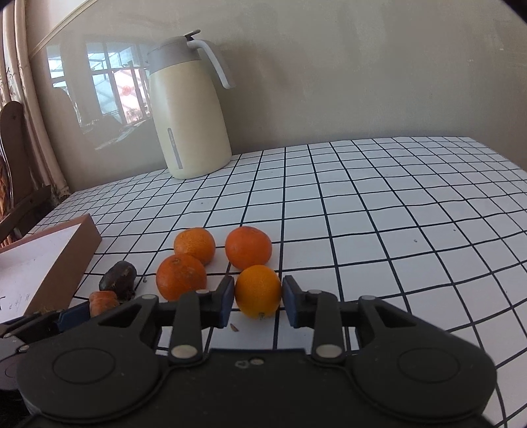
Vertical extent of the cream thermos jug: 25 centimeters.
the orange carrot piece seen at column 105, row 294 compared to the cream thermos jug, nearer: The orange carrot piece.
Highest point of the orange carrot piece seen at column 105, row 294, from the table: 3 centimeters.
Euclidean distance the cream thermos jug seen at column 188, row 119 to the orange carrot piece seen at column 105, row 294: 32 centimeters.
